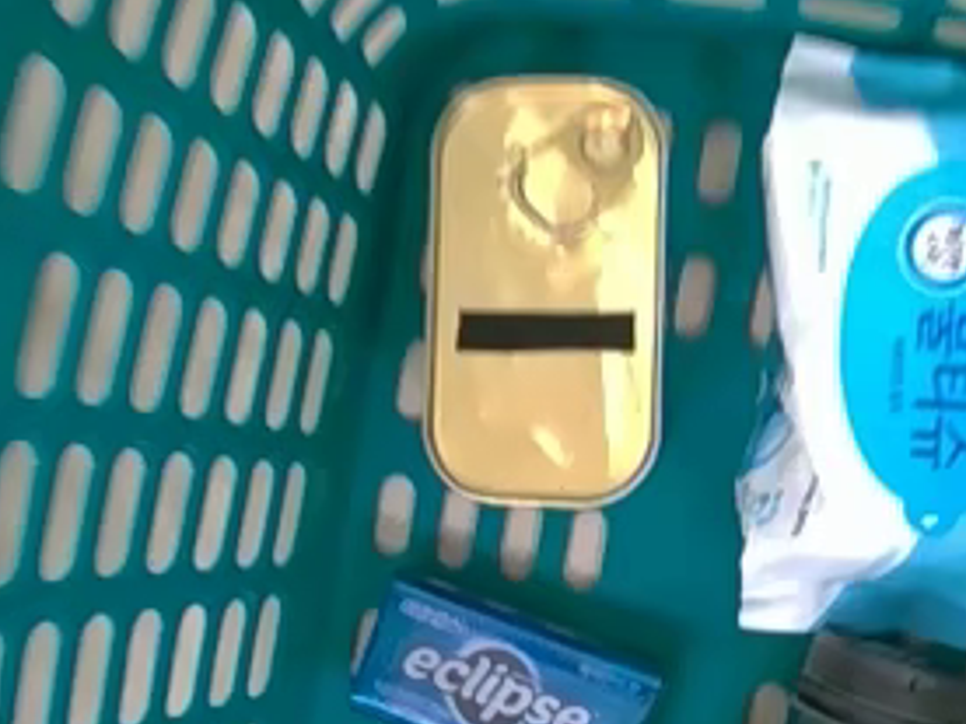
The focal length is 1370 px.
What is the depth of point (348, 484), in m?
0.374
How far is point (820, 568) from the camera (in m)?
0.324
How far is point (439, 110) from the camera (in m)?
0.360
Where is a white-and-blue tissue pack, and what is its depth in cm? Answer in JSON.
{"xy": [943, 197], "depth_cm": 30.7}
